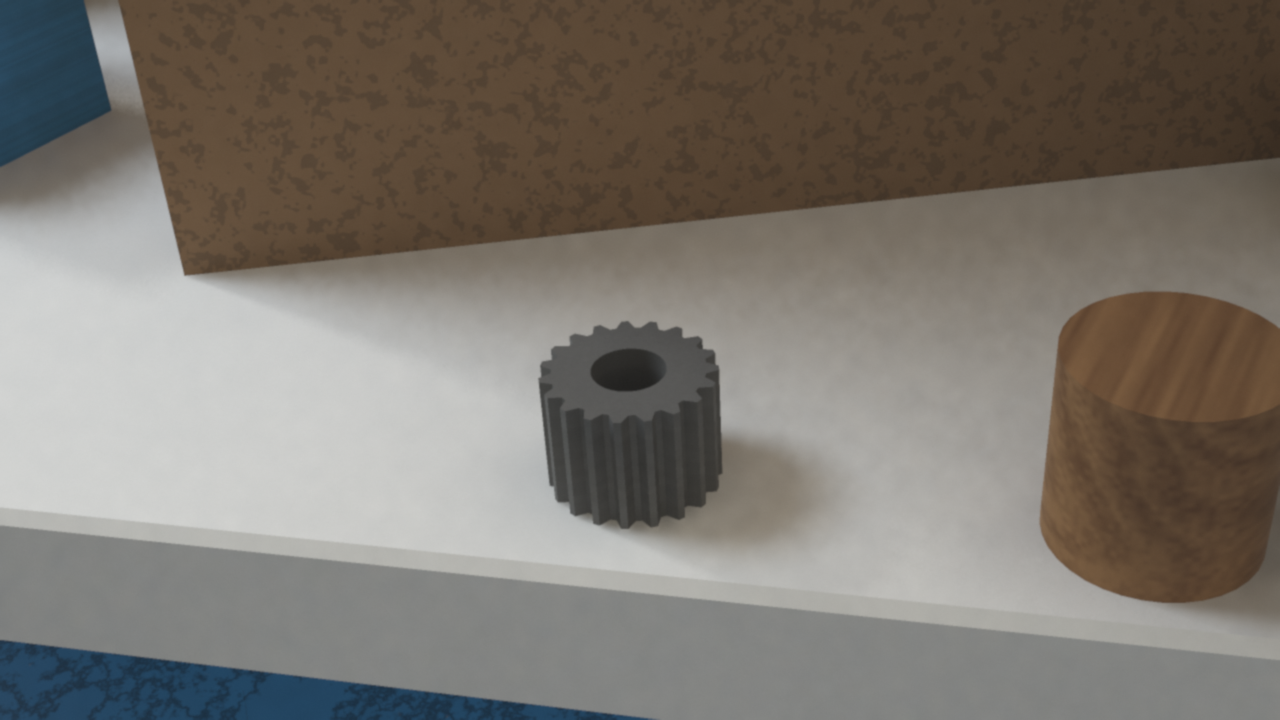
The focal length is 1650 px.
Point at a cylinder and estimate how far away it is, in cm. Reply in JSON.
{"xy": [1163, 445], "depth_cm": 21.7}
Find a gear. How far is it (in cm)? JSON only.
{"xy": [632, 432], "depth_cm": 24.3}
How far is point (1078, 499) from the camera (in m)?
0.231
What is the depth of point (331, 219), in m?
0.319
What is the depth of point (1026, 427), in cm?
26.7
